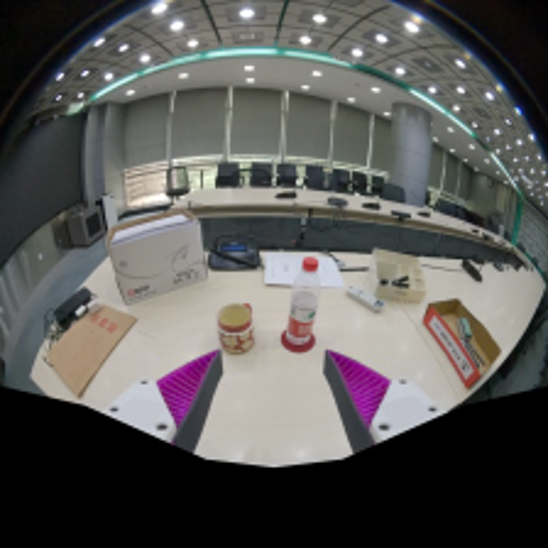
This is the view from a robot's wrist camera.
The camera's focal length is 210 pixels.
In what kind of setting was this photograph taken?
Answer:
It appears to have been taken in a large meeting room with long tables and rows of dark chairs.
Now determine: the point near (x=236, y=326) or the pale cream tabletop near (x=270, y=417), which is farther from the camera? Use a full sentence.
Answer:
From the camera's viewpoint, the farther of the point near (x=236, y=326) and the pale cream tabletop near (x=270, y=417) is the point near (x=236, y=326).
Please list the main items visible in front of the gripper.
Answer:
A bottle with a red cap, a patterned cup-like container, a white box, a brown envelope, some papers and two small open boxes are visible.
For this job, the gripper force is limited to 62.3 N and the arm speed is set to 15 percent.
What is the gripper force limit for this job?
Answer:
The gripper force is limited to 62.3 N.
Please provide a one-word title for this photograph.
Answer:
Workspace
